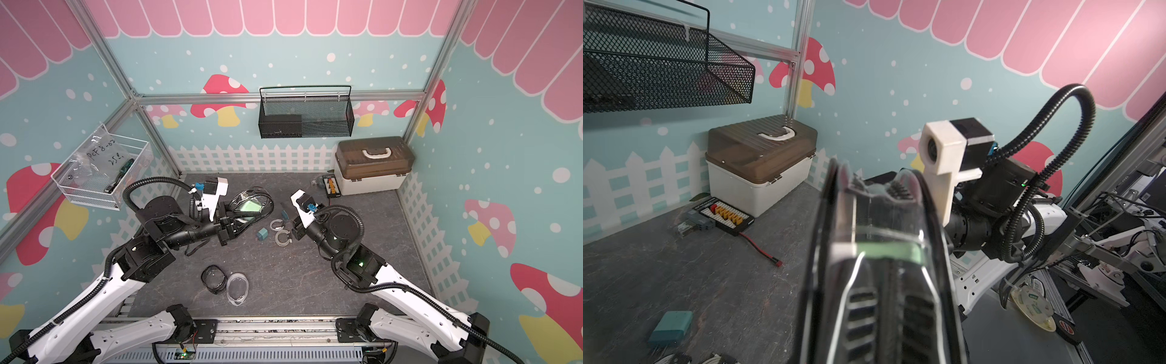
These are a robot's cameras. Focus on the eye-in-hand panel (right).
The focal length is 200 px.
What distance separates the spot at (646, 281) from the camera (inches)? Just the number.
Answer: 16.4
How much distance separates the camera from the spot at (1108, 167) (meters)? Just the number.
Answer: 0.528
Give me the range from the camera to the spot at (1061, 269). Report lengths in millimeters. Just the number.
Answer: 1014
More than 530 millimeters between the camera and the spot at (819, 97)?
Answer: Yes.
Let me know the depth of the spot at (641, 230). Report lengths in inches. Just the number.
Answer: 19.2
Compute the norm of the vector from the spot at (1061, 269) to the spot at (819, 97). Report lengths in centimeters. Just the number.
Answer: 136.8
